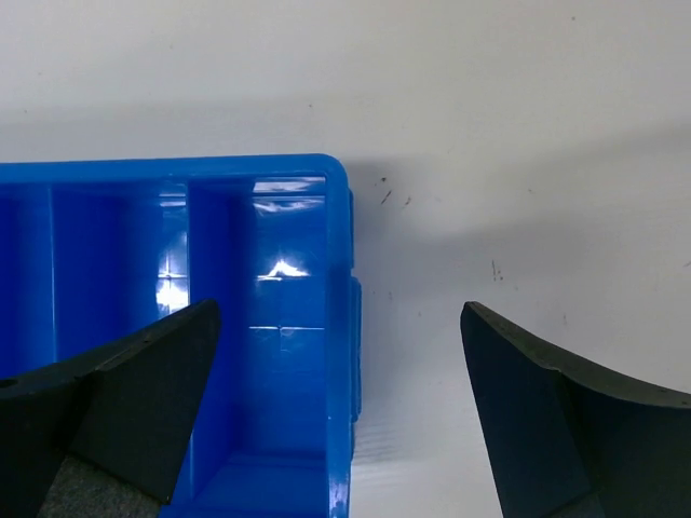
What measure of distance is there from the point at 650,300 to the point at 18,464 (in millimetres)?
314

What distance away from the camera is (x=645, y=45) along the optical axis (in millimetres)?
263

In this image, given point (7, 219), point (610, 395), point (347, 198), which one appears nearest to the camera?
point (610, 395)

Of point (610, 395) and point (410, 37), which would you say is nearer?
point (610, 395)

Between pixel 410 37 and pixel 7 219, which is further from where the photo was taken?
pixel 7 219

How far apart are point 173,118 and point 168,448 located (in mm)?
245

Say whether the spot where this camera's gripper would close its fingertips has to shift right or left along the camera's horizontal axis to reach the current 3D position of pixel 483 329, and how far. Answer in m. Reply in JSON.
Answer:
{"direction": "right", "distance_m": 0.044}

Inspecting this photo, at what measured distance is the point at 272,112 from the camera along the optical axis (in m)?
0.29

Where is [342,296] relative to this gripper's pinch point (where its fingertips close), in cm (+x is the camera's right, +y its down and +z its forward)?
(0.0, 0.0, 5.6)

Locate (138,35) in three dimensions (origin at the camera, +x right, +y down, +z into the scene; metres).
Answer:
(-0.151, -0.154, 0.293)

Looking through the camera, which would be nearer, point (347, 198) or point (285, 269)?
point (347, 198)

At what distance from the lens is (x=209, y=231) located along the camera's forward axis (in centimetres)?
25.7

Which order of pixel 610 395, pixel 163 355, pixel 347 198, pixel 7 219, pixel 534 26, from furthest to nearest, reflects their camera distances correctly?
pixel 7 219
pixel 534 26
pixel 347 198
pixel 163 355
pixel 610 395

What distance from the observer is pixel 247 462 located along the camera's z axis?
27.4 centimetres

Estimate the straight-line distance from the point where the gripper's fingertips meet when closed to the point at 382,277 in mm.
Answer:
136

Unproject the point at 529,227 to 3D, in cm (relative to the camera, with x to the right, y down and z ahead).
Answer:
(11.3, -1.9, 27.3)

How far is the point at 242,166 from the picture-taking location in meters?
0.20

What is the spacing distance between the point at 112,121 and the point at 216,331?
0.23 m

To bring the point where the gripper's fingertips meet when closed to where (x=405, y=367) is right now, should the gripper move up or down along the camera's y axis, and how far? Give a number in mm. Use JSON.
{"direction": "down", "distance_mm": 55}

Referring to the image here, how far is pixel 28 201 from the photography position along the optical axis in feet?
0.98

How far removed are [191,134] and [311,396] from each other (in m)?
0.20

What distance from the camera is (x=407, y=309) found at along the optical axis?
0.28m

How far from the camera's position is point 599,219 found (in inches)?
10.58

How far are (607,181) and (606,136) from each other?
0.094 ft

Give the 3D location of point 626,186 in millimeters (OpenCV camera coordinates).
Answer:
(173, -44, 267)

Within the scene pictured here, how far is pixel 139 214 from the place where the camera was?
293mm

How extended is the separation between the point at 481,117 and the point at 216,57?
0.18 meters
